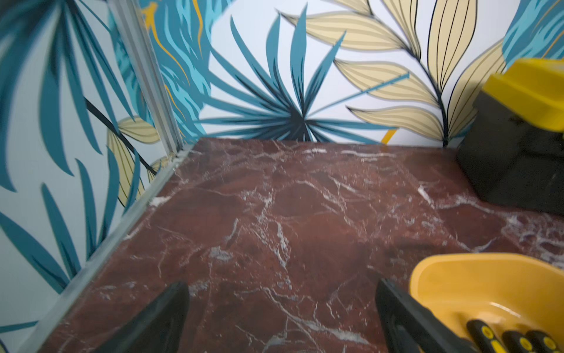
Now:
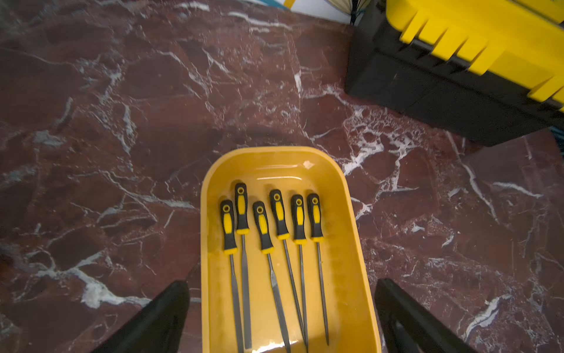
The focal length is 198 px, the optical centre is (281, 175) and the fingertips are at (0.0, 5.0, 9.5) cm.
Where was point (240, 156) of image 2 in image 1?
[434, 266]
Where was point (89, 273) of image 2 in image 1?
out of view
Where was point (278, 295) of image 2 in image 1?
out of view
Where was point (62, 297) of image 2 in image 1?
out of view
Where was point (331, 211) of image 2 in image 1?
out of view
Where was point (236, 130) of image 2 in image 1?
[383, 243]
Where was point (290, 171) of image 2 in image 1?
[484, 293]
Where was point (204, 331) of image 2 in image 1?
out of view
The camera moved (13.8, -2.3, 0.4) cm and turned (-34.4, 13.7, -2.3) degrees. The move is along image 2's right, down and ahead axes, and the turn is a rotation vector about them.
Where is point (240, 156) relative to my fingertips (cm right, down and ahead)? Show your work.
Match in image 1: (434, 266)
Lens distortion: small
With the camera's turn undone = (434, 266) rotated by (34.4, -13.7, 2.3) degrees = (360, 141)
Disparity in x = 360 − 240 = 120 px
Pixels from centre = 360 − 281 = 79 px
Depth = (focal length × move right − pixels from centre × move ahead) ÷ disparity = (198 × 13.8 − 79 × 0.4) ÷ 120 = (2732.4 − 31.6) ÷ 120 = 2700.8 ÷ 120 = 22.5 cm
Right of the camera = (x − centre x) × depth ÷ focal length = (240 − 281) × 22.5 ÷ 198 = -4.7 cm
Down from the camera = (y − centre y) × depth ÷ focal length = (156 − 175) × 22.5 ÷ 198 = -2.2 cm
From the fingertips = (right, down, depth) − fingertips = (-4.7, -2.2, 22.5) − (0.0, 5.0, 9.5) = (-4.7, -7.2, 13.0) cm
Would closing now pinch that exact spot? no
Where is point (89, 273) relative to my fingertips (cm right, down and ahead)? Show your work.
Match in image 1: out of view, so can't triangulate
Depth by eye ≈ 21.1 cm
Right of the camera ≈ -20.6 cm
Down from the camera ≈ 9.8 cm
From the fingertips = (right, down, depth) − fingertips = (-20.6, 9.8, 21.1) − (0.0, 5.0, 9.5) = (-20.6, 4.8, 11.6) cm
Would closing now pinch that exact spot? no
